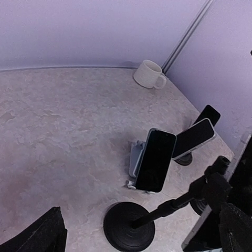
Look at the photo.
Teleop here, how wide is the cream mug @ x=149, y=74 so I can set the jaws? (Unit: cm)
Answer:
It measures about 13.5 centimetres.
